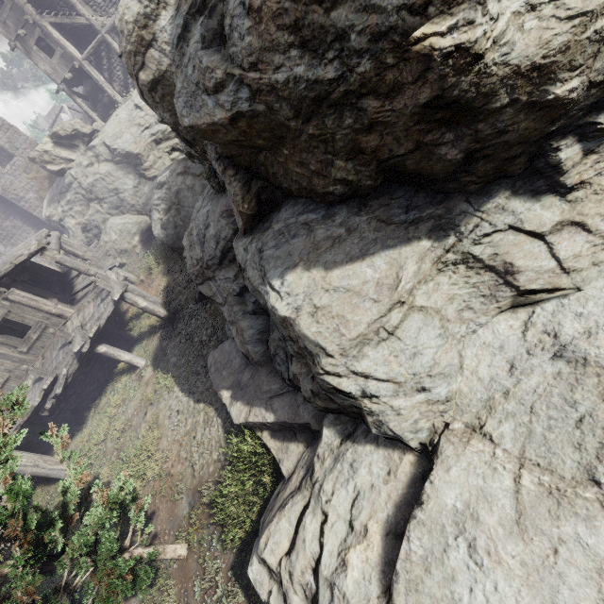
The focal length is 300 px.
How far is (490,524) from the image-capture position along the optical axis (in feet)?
9.77

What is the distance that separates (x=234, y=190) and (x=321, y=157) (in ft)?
5.99

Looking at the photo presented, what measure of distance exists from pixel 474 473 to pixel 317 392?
7.35 feet

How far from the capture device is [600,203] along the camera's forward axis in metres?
3.47

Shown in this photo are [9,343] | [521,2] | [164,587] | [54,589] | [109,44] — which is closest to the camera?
[521,2]

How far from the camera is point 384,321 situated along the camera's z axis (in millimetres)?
3979

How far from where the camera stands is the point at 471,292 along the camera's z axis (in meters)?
4.00

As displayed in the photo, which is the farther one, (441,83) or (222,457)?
(222,457)

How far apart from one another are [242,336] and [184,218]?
29.2 ft

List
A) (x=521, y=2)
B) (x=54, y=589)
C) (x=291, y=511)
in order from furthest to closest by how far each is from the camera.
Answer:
1. (x=54, y=589)
2. (x=291, y=511)
3. (x=521, y=2)

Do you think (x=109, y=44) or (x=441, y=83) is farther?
(x=109, y=44)

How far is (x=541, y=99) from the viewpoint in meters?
2.86

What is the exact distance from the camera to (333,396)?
14.3 feet

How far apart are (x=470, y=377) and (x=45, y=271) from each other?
23.0 meters

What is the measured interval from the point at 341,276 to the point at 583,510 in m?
3.34

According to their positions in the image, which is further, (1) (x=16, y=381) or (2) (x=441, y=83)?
(1) (x=16, y=381)

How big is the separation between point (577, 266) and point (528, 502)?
8.66ft

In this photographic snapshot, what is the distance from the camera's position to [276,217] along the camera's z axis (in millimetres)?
5113

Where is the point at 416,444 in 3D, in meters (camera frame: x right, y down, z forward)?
(1.45, 1.80, 3.81)

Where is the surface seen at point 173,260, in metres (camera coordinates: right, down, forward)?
(-6.85, -2.23, 16.06)

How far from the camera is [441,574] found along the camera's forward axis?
2.98 metres

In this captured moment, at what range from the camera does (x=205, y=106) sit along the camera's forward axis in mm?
3965

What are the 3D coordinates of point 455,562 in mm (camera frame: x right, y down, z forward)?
(1507, 2563, 2967)
